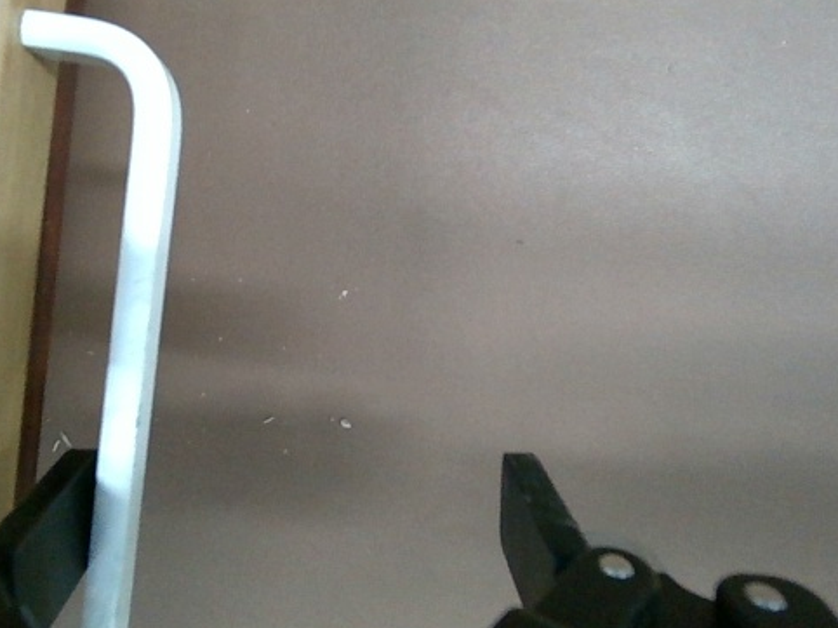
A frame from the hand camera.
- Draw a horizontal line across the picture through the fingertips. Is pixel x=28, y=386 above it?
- yes
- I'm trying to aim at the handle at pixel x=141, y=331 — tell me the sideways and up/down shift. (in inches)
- left: 1.2 inches, up: 1.8 inches
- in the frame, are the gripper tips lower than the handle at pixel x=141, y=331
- yes
